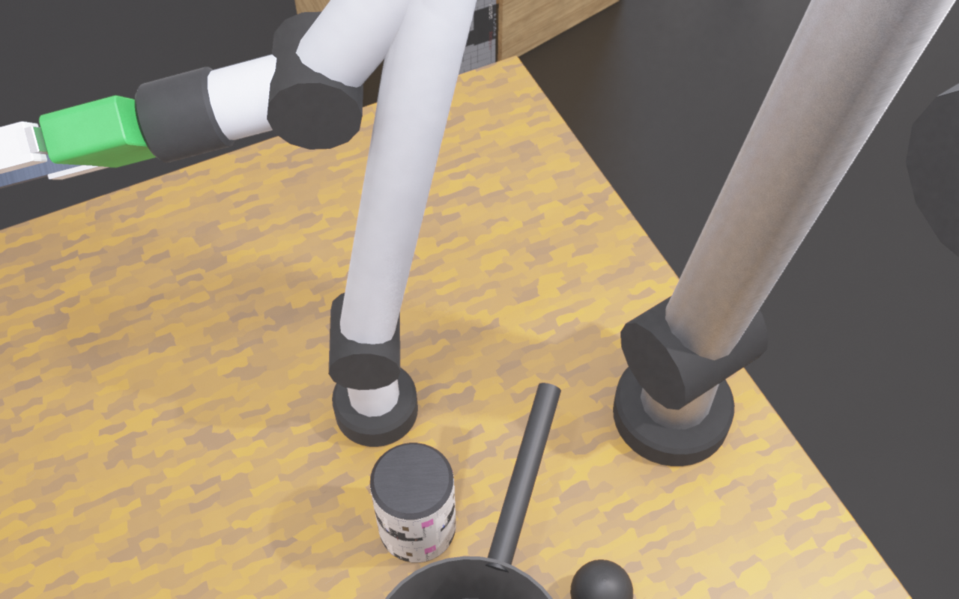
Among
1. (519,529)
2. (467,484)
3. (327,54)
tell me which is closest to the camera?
(327,54)

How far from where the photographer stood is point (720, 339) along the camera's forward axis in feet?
2.96

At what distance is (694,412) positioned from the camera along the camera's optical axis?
102.4cm

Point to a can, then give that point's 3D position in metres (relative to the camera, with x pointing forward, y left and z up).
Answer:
(414,502), at (0.925, 0.056, -0.176)

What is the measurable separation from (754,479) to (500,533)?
0.29m

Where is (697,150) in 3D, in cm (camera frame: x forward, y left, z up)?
(237.2, -48.3, 33.0)

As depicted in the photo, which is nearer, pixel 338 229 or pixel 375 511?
pixel 375 511

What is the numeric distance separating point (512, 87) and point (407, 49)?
27.84 inches

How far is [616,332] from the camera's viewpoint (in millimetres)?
1155

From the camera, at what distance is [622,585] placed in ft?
3.09

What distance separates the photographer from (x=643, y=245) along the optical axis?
1.22 m

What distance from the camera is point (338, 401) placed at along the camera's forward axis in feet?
3.50

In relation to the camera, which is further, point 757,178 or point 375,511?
point 375,511

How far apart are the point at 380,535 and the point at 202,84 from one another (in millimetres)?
467

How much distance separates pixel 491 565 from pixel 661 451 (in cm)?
22.6

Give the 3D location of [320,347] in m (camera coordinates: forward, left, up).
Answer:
(1.145, 0.171, -0.051)

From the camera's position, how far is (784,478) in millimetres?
1057

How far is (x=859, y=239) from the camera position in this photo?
7.315 ft
